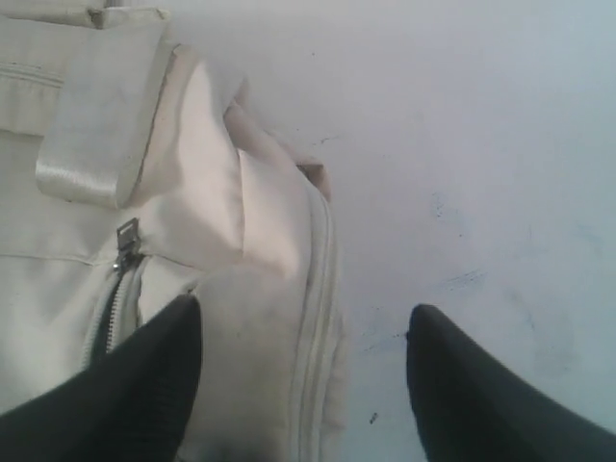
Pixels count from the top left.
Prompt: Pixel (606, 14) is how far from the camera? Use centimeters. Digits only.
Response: 33.8

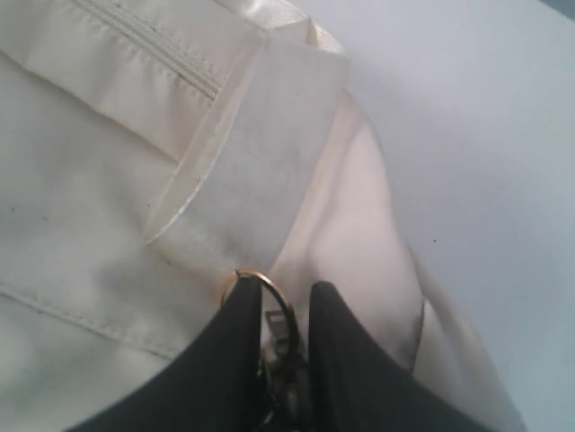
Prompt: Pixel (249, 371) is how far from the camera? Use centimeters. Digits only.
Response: 9.0

